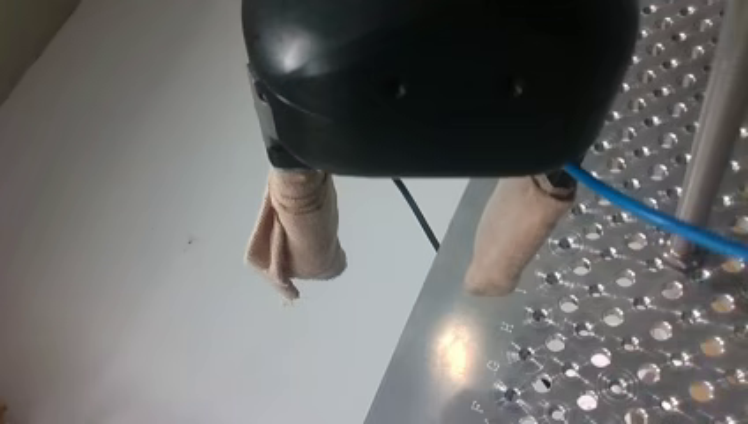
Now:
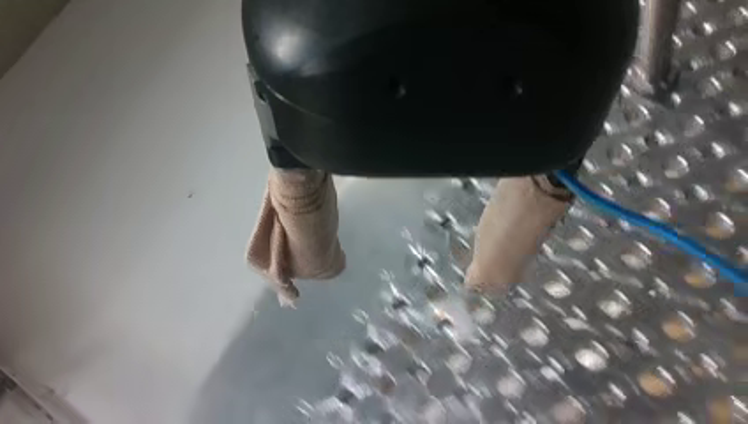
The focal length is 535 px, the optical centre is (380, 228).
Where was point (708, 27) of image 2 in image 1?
[729, 199]
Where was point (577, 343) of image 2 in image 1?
out of view
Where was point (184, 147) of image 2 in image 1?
[180, 193]
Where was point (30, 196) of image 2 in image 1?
[27, 250]
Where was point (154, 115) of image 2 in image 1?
[146, 161]
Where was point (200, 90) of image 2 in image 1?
[191, 134]
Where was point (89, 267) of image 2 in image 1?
[94, 321]
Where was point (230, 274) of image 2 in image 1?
[238, 322]
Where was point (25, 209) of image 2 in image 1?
[23, 263]
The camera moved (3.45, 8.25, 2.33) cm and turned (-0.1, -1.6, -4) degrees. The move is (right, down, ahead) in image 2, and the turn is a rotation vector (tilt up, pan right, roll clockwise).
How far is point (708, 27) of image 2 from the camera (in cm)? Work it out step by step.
Match in image 1: (729, 199)
Lens distortion: small
With the camera's turn undone = (729, 199) rotated by (0.1, 1.6, 4) degrees = (752, 223)
Parallax in y = 223 − 27 = 196 px
Pixels from centre = 223 − 228 = -5 px
Depth = (focal length × move down − pixels from centre × move ahead) / parallax = (535 × 8.25 − (-5) × 2.33) / 196 = (4413.75 − (-11.65)) / 196 = 4425.4 / 196 = 22.6 cm
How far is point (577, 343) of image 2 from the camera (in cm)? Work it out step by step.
Match in image 1: out of view, so can't triangulate
Depth ≈ 18.2 cm
